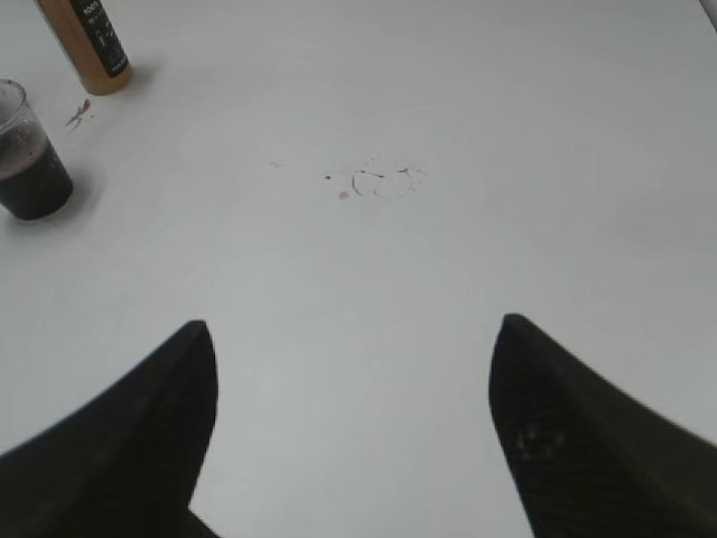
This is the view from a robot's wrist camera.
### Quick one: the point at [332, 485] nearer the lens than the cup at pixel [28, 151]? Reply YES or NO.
YES

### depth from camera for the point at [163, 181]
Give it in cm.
Approx. 46.7 cm

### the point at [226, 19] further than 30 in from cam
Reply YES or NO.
NO

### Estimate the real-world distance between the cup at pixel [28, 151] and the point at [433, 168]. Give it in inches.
Approx. 12.1 in

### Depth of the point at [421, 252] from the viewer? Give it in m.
Approx. 0.401 m

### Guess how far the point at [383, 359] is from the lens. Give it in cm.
Approx. 35.5 cm

